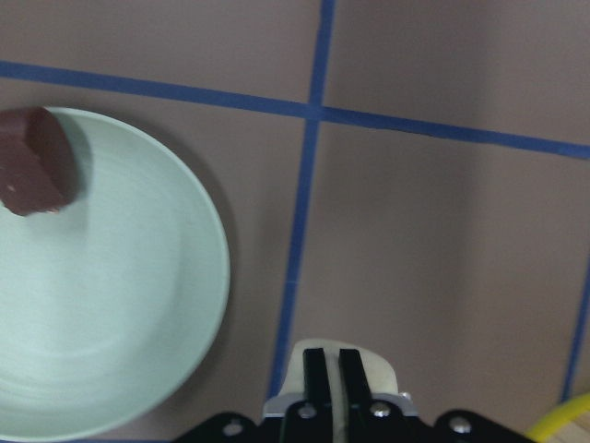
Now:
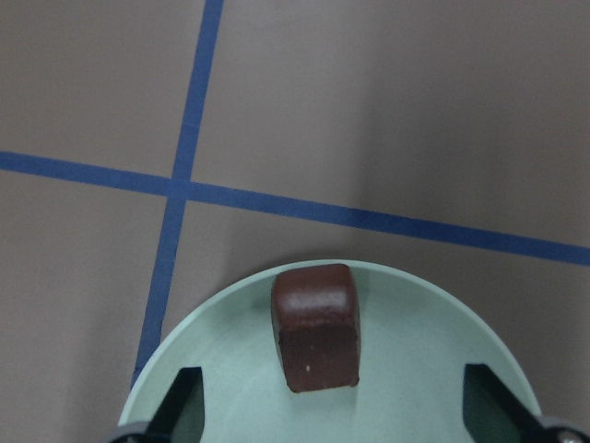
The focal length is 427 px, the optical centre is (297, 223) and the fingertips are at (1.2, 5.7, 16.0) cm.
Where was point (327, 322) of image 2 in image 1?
[5, 144]
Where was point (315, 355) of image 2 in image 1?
[11, 176]
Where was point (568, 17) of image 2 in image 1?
out of view
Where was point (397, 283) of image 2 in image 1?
[105, 128]
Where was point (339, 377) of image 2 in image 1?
[48, 199]
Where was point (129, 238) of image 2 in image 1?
out of view
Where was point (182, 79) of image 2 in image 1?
out of view
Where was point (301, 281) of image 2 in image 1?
out of view
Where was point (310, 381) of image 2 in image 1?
[21, 202]
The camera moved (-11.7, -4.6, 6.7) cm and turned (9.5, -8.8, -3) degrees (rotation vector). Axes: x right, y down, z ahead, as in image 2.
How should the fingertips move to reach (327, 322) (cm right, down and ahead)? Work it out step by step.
Match in image 1: (5, 144)
Lens distortion: small
Without the rotation = (5, 144) rotated by (-9.5, 8.8, 3) degrees = (99, 207)
Disparity in x = 99 - 327 = -228 px
Pixels from centre = 99 - 297 = -198 px
Depth = (focal length × move right - pixels from centre × move ahead) / disparity = (427 × (-11.7) - (-198) × 6.7) / (-228) = (-4995.9 - (-1326.6)) / (-228) = -3669.3 / (-228) = 16.1 cm
Right of the camera = (x - centre x) × depth / focal length = (327 - 297) × 16.1 / 427 = 1.1 cm
Down from the camera = (y - centre y) × depth / focal length = (322 - 223) × 16.1 / 427 = 3.7 cm
Offset = (right, down, depth) - fingertips = (1.1, 3.7, 16.1) - (1.2, 5.7, 16.0) = (-0.1, -2.0, 0.1) cm
Would closing now pinch that exact spot? no
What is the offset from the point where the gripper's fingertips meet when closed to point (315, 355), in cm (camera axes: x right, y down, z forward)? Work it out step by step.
Match in image 1: (11, 176)
Lens distortion: small
Without the rotation = (11, 176) rotated by (-9.5, 8.8, 3) degrees = (100, 236)
Disparity in x = 100 - 315 = -215 px
Pixels from centre = 100 - 297 = -197 px
Depth = (focal length × move right - pixels from centre × move ahead) / disparity = (427 × (-11.7) - (-197) × 6.7) / (-215) = (-4995.9 - (-1319.9)) / (-215) = -3676 / (-215) = 17.1 cm
Right of the camera = (x - centre x) × depth / focal length = (315 - 297) × 17.1 / 427 = 0.7 cm
Down from the camera = (y - centre y) × depth / focal length = (355 - 223) × 17.1 / 427 = 5.3 cm
Offset = (right, down, depth) - fingertips = (0.7, 5.3, 17.1) - (1.2, 5.7, 16.0) = (-0.5, -0.4, 1.1) cm
Would closing now pinch that exact spot? maybe
